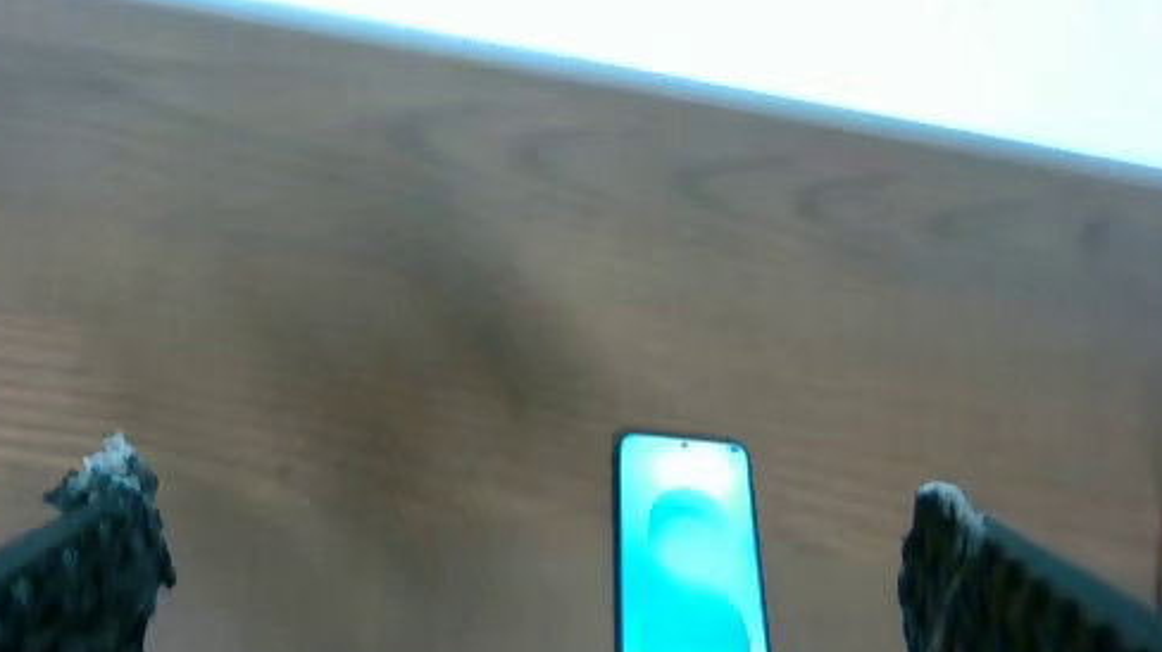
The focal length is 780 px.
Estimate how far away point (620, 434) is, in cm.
42.6
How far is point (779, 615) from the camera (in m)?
0.39
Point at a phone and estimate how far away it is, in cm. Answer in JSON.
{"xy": [694, 627], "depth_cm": 37.5}
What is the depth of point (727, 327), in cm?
48.0
